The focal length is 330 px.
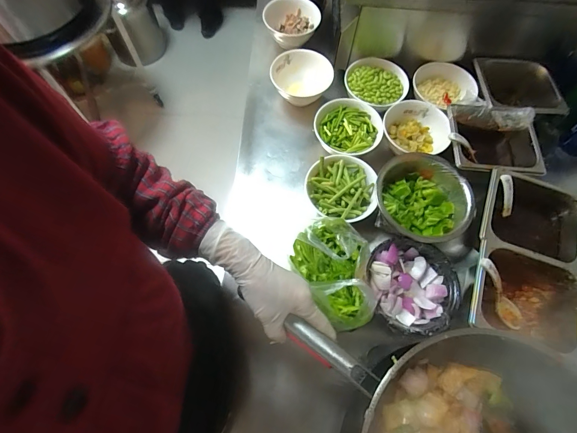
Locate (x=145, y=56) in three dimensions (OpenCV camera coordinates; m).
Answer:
(-0.864, -0.971, 1.953)

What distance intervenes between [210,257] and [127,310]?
145mm

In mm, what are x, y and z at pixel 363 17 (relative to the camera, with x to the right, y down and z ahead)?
(160, -428, 684)

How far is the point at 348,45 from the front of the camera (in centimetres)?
76.6

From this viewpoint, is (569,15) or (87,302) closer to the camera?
(87,302)

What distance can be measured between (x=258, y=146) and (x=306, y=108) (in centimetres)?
14.9

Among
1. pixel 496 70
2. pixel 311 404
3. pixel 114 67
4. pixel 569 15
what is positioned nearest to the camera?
pixel 311 404

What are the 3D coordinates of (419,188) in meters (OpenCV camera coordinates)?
(0.273, -0.058, 0.673)

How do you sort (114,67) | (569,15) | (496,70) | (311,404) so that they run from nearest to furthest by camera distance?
1. (311,404)
2. (569,15)
3. (496,70)
4. (114,67)

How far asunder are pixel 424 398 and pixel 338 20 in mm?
748

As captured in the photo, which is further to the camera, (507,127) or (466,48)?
(466,48)

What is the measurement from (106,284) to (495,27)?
87.8 centimetres

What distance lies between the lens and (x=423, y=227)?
0.630m

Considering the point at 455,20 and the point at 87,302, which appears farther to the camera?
the point at 455,20

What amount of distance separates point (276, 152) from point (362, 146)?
7.58 inches

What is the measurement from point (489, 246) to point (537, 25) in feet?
1.695

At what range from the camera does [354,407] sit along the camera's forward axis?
516mm

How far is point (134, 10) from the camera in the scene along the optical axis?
5.920ft

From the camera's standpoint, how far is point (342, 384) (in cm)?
53.3

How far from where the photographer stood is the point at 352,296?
1.876 ft

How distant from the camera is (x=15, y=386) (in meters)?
0.178

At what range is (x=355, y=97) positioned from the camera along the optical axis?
28.25 inches

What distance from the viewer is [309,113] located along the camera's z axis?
76.7 centimetres
